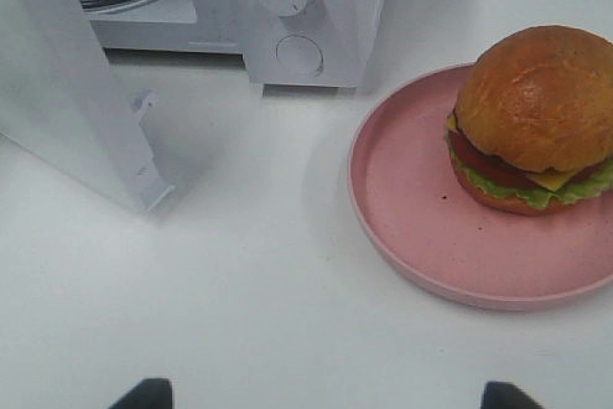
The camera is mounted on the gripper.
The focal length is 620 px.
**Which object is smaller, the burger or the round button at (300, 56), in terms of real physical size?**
The round button

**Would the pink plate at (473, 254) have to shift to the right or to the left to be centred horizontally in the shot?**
Left

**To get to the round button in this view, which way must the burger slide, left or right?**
Left

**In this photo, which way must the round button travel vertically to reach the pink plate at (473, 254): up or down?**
Down

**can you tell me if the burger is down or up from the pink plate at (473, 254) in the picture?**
Up

